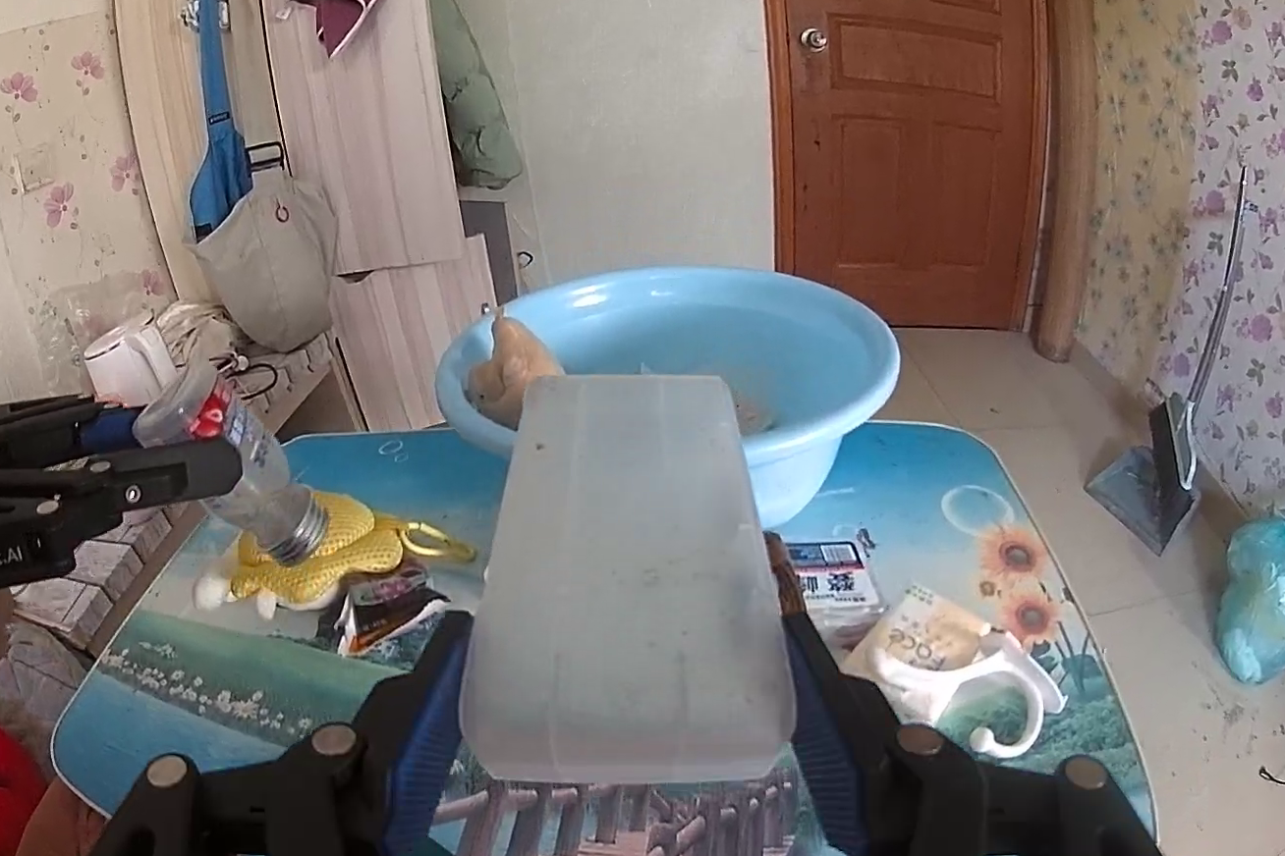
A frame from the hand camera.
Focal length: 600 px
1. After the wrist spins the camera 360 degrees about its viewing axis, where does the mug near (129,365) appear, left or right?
Left.
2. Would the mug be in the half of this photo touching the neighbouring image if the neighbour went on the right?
No.
